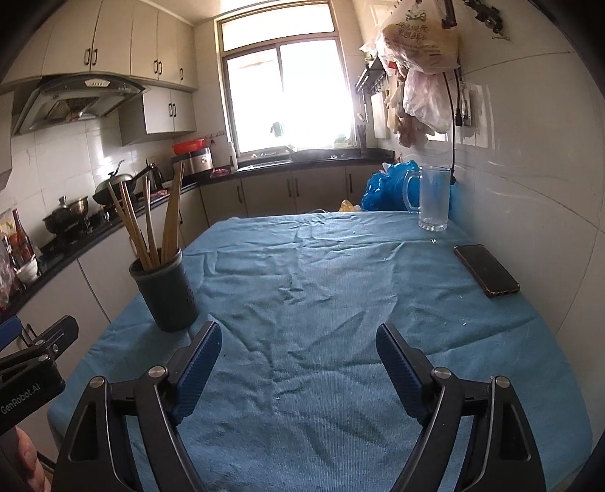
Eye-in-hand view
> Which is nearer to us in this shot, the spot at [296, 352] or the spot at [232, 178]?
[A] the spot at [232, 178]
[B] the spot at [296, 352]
[B] the spot at [296, 352]
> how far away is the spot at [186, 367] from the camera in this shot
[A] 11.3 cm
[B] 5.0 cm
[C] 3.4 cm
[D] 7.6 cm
[D] 7.6 cm
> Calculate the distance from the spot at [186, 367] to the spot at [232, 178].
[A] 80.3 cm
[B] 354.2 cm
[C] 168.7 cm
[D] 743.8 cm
[C] 168.7 cm
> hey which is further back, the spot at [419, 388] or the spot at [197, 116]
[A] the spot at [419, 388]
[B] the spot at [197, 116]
[B] the spot at [197, 116]
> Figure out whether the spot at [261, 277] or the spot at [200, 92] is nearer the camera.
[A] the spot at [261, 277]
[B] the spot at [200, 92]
[A] the spot at [261, 277]
